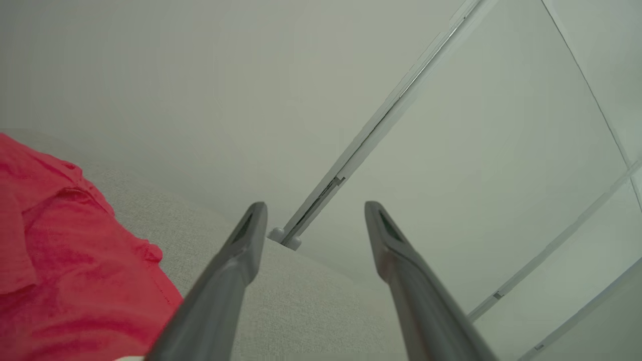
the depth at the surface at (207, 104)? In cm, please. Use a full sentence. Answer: The range from the camera to the surface at (207, 104) is 62.2 centimetres.
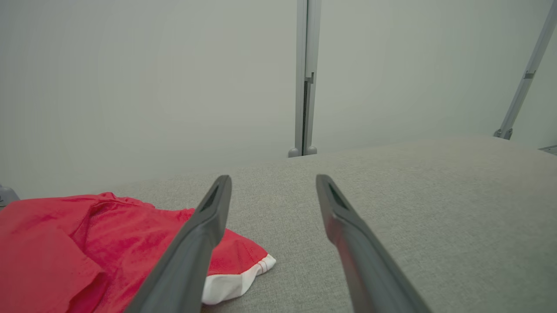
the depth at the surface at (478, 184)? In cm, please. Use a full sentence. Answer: The range from the camera to the surface at (478, 184) is 34.0 centimetres.
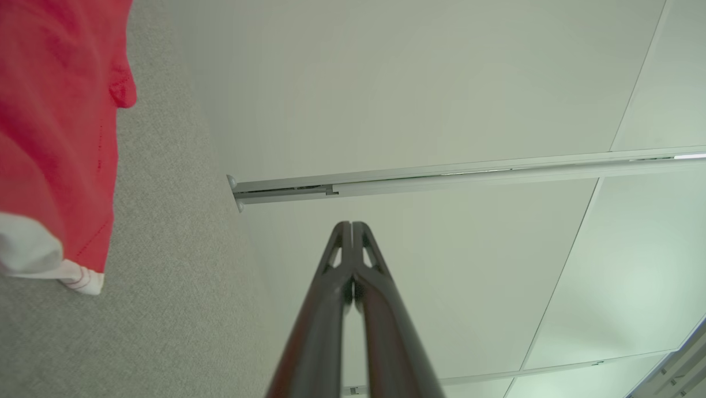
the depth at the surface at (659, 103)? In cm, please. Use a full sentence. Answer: The range from the camera to the surface at (659, 103) is 68.6 centimetres.
